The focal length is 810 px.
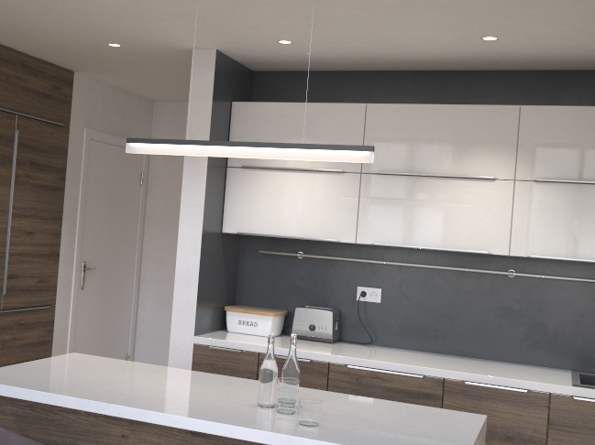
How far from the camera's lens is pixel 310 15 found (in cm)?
380

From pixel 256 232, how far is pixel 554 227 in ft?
5.39

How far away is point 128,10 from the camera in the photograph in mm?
3896

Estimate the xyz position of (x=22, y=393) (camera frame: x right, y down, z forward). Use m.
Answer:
(-0.98, 0.61, 2.84)

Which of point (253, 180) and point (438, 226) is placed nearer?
point (438, 226)

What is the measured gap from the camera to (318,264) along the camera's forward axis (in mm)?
5027

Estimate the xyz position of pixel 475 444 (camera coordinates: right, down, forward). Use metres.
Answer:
(0.58, 0.73, 2.73)

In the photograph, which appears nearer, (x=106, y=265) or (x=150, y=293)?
(x=106, y=265)

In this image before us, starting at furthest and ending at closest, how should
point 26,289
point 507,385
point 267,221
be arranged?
point 26,289 > point 267,221 > point 507,385

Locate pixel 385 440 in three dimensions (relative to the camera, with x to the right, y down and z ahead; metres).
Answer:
(0.28, 0.69, 2.59)

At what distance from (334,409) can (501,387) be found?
1.40 metres

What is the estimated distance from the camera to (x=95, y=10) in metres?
3.93

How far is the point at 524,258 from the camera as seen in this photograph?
467 cm

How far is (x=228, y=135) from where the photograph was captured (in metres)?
4.89

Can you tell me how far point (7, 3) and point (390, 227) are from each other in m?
2.33

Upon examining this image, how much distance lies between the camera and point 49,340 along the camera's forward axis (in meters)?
5.55

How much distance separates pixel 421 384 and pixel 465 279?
809 millimetres

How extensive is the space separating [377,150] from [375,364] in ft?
3.92

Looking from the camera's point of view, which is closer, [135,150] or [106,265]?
[135,150]

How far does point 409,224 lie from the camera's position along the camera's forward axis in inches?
179

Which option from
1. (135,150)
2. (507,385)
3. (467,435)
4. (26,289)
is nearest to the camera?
(467,435)

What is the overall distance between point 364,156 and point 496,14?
1.16 meters

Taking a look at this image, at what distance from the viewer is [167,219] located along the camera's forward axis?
6.68 m
